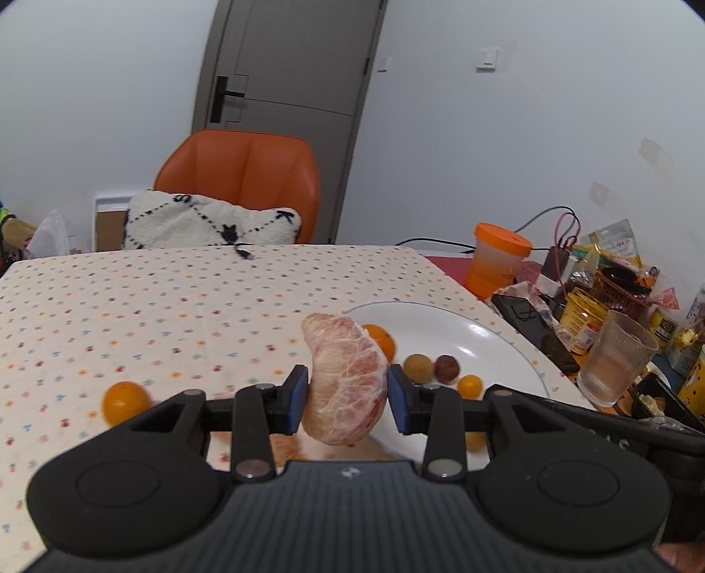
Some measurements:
Guess how far the brownish round fruit at 446,369 is from the lens.
28.2 centimeters.
Please work out how wide the brownish round fruit at 446,369 is.
Around 2.5 centimeters across.
